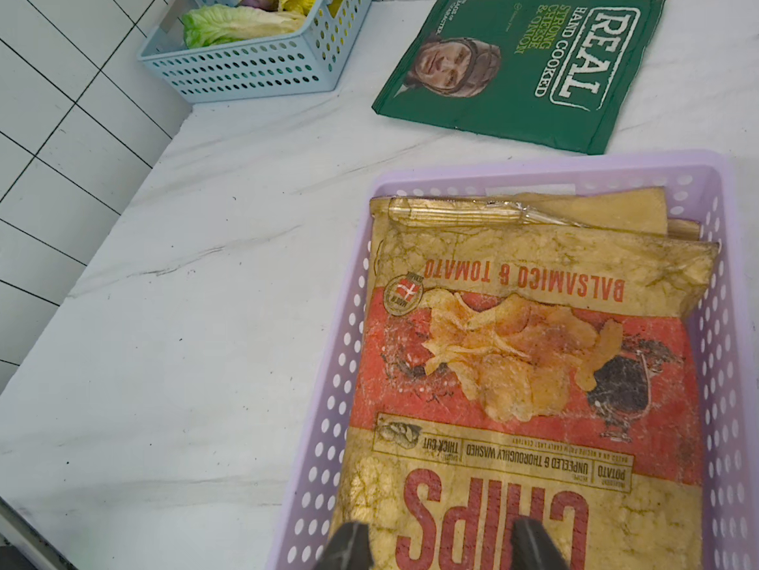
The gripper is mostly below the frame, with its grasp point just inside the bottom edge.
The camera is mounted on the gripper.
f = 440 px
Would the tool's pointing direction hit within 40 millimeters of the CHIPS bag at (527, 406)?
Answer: Nope.
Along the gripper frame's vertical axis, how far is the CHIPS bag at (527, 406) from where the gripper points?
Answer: Down: 0.091 meters.
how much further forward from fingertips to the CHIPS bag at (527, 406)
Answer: About 0.151 meters.
